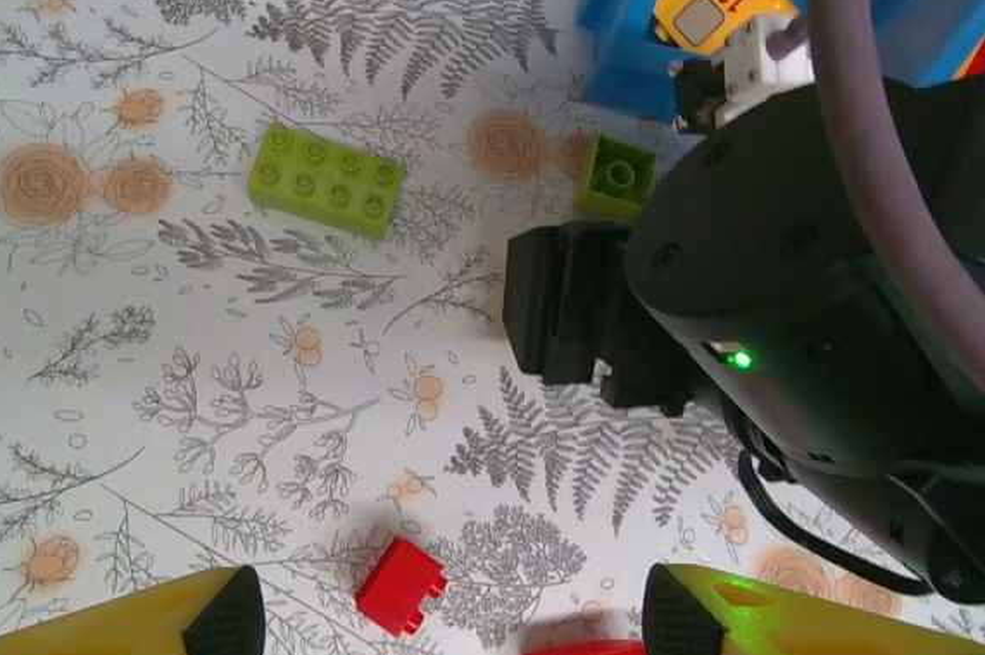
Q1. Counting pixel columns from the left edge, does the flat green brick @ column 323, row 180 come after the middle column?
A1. No.

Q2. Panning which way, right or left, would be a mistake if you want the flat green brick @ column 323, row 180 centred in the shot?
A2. Right.

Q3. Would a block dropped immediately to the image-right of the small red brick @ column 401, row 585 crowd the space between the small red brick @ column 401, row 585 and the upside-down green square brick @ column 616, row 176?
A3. Yes.

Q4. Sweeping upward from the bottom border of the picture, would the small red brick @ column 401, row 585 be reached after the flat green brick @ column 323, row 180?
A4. No.

